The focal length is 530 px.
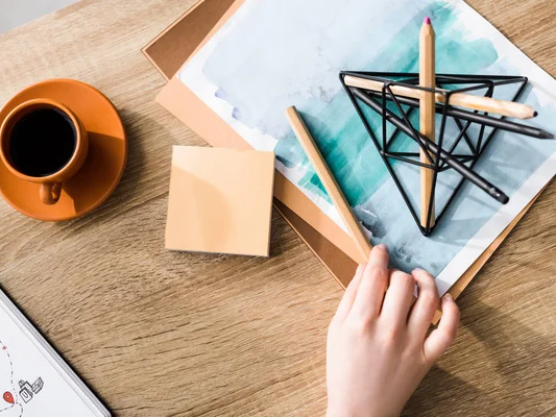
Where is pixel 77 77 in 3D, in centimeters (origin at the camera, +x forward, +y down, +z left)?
(56, -14, 21)

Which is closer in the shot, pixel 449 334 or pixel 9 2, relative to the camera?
pixel 449 334

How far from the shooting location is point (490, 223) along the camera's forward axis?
0.53 metres

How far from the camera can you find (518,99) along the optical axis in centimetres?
52

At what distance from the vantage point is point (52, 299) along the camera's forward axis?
0.56 m

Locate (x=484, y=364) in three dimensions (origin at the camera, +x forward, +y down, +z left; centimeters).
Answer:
(53, 16, -21)

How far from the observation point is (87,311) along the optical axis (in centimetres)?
56

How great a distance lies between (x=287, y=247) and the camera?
0.55 m

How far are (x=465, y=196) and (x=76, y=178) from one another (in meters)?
0.39

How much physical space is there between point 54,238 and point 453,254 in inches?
16.2

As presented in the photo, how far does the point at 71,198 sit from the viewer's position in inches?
21.2

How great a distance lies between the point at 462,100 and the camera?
0.44 meters

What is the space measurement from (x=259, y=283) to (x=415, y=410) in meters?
0.21

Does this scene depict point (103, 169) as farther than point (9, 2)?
No

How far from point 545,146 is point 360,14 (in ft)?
0.75

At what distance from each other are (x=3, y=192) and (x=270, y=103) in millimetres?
284

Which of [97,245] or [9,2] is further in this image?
[9,2]

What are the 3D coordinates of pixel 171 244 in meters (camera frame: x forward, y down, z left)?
(0.54, 0.04, 0.11)

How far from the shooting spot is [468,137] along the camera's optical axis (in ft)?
1.73

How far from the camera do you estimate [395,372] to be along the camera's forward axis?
0.51m

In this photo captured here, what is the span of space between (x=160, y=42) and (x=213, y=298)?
0.90 feet
